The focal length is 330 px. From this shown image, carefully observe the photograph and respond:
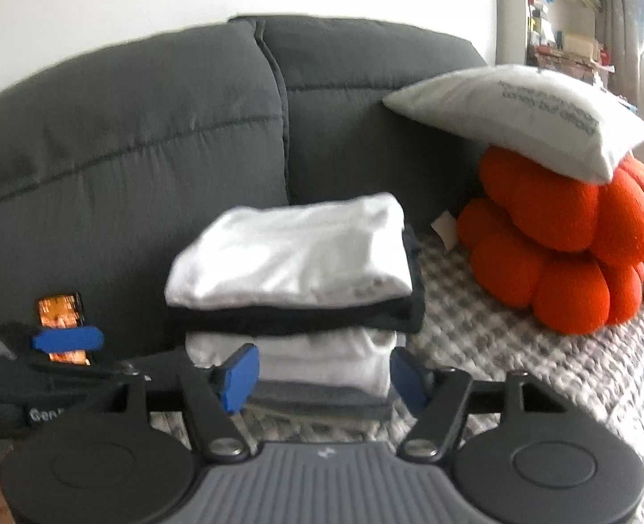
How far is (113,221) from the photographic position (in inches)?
14.26

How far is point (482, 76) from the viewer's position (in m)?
0.392

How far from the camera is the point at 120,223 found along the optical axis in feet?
1.199

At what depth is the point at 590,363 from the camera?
13.36 inches

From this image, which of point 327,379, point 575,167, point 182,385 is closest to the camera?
point 182,385

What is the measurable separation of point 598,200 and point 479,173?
21.1 cm

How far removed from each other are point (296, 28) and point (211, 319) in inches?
21.34

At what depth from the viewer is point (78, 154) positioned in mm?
346

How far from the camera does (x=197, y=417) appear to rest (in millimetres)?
64

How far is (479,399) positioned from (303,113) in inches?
19.87

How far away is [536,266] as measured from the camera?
40.4 centimetres

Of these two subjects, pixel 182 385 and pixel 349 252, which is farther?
pixel 349 252

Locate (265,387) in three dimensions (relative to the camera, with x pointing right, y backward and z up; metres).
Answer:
(-0.051, -0.281, -0.113)

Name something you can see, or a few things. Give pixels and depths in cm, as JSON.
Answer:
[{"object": "orange knobbly cushion", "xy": [565, 252], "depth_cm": 38.8}, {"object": "white folded garment", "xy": [294, 252], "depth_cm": 26.5}, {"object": "checked blanket", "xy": [521, 346], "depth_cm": 38.8}]

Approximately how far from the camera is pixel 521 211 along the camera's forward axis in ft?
1.326

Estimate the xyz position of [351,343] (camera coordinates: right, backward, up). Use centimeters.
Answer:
(2.1, -23.2, -5.8)

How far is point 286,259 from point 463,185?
0.462 metres

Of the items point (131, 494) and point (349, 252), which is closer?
point (131, 494)
